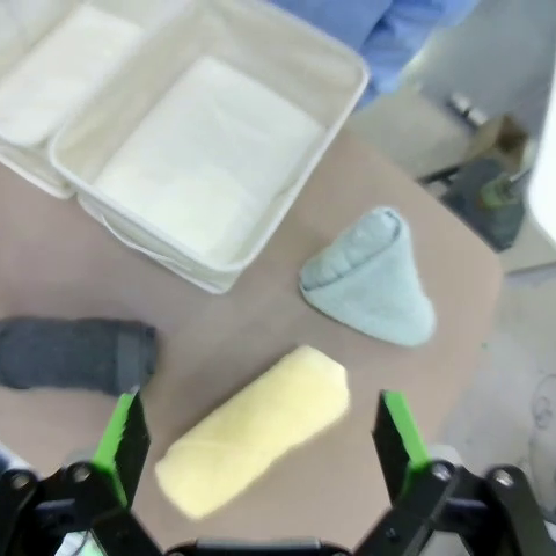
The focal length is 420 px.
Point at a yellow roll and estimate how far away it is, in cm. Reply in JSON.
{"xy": [254, 430], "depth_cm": 41.3}
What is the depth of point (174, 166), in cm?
49.2
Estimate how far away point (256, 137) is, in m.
0.514
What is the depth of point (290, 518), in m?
0.479
